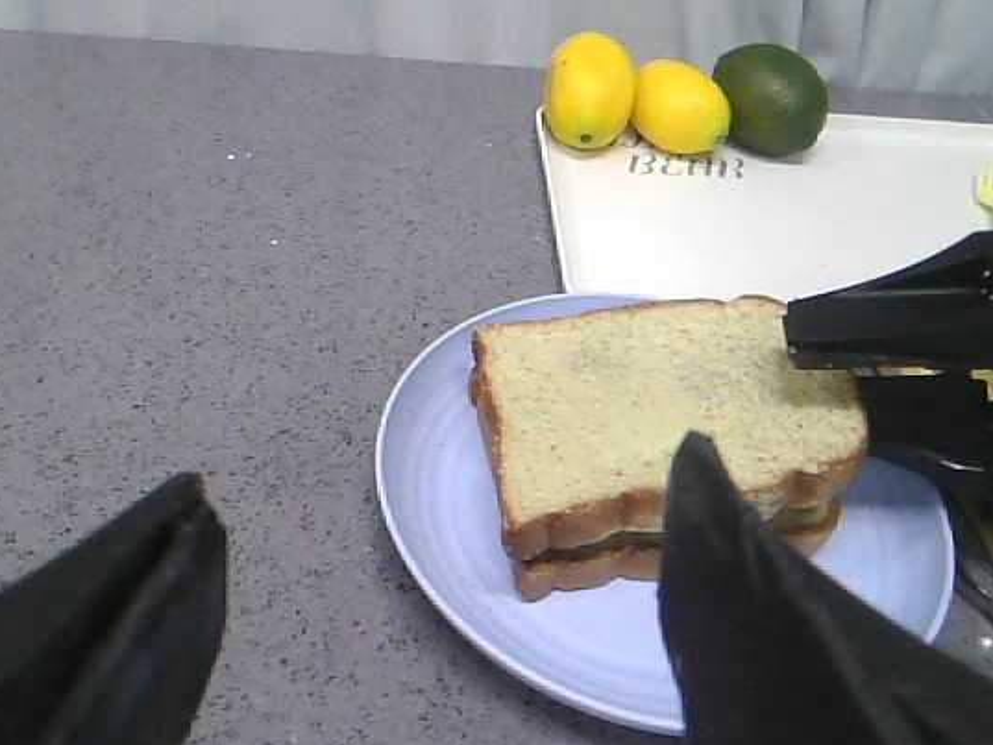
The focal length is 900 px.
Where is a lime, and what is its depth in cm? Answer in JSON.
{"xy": [772, 98], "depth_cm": 60.4}
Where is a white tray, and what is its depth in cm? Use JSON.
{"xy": [796, 207], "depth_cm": 58.7}
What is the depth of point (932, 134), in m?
0.676
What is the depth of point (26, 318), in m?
0.448
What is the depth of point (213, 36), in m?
0.719
